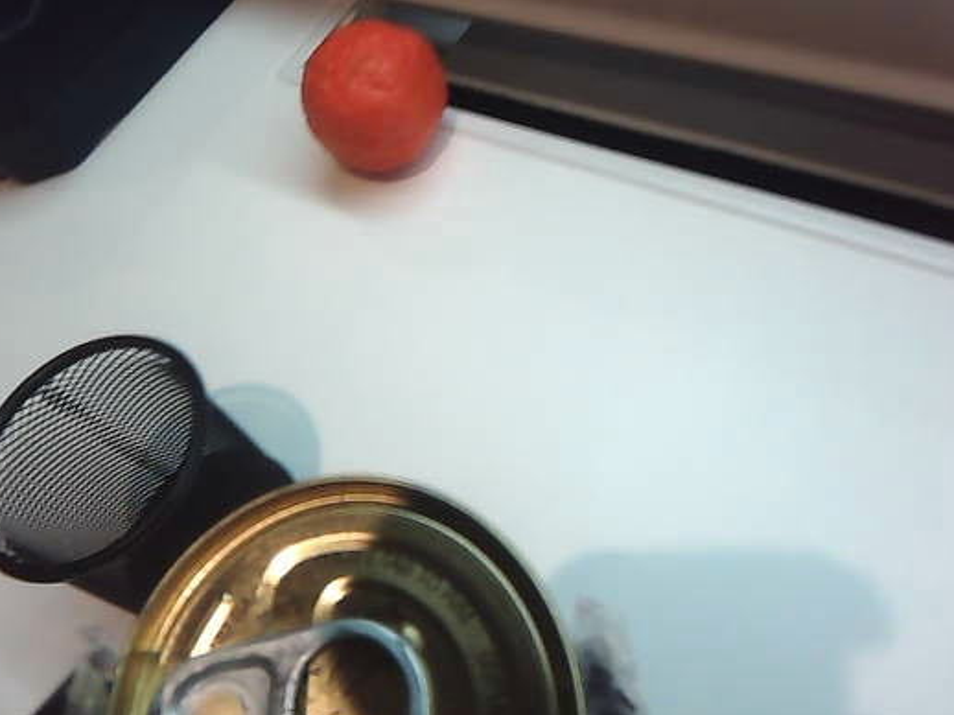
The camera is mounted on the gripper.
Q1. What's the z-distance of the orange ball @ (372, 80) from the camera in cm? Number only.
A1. 40.2

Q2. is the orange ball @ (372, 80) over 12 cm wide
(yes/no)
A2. No

